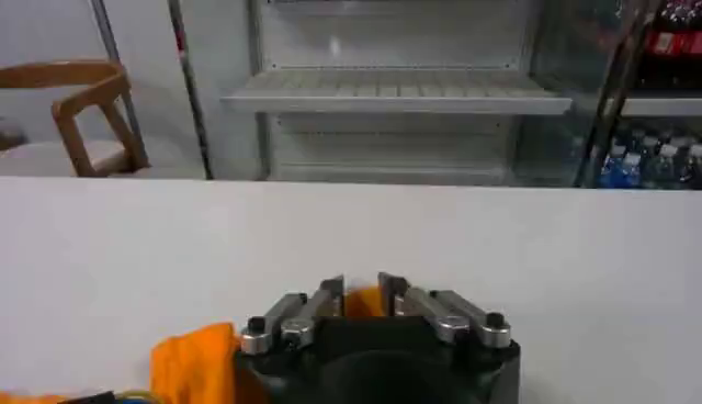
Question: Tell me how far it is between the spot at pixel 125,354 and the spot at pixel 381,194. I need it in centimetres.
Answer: About 22.8 centimetres, straight-line.

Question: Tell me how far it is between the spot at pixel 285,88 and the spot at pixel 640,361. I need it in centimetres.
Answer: About 101.4 centimetres, straight-line.

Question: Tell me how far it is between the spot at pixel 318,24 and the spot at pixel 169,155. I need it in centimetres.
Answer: About 100.0 centimetres, straight-line.

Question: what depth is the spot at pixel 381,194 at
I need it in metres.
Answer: Around 0.341 metres.

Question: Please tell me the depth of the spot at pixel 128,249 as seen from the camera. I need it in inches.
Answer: 10.8 inches, roughly.

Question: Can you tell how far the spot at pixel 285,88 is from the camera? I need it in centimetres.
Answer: The camera is 103.8 centimetres from the spot at pixel 285,88.

